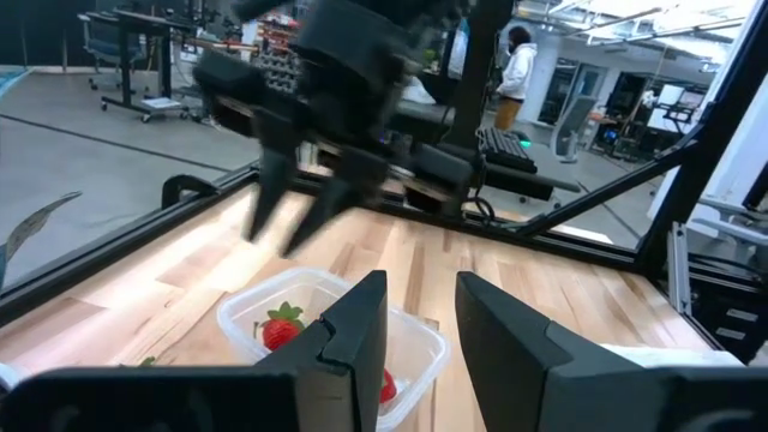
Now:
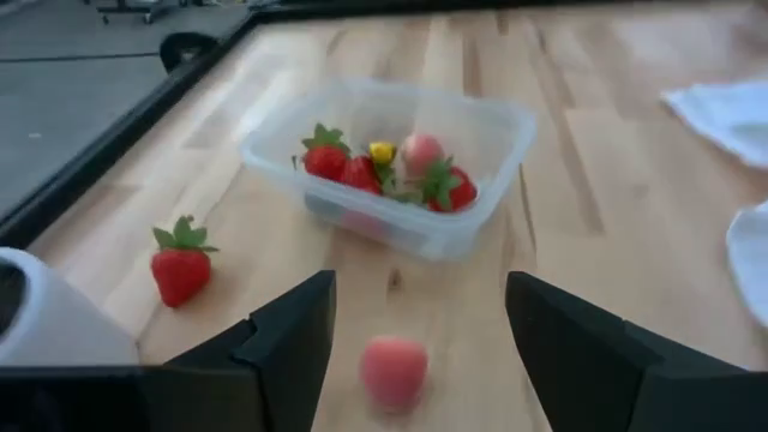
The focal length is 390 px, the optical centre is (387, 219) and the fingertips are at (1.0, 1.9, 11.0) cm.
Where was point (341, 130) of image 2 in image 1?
[301, 308]
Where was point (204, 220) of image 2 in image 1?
[157, 357]
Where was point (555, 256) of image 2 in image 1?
out of view
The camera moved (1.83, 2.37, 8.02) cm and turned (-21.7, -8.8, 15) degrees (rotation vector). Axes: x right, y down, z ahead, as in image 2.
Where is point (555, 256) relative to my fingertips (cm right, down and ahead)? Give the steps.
Match in image 1: out of view, so can't triangulate
Depth ≈ 24.5 cm
Right of the camera = (x − centre x) × depth ÷ focal length = (555 − 387) × 24.5 ÷ 390 = 10.6 cm
Down from the camera = (y − centre y) × depth ÷ focal length = (256 − 219) × 24.5 ÷ 390 = 2.3 cm
Offset = (right, down, depth) − fingertips = (10.6, 2.3, 24.5) − (1.0, 1.9, 11.0) = (9.6, 0.4, 13.5) cm
If I closed now, would that point be between the fingertips? no
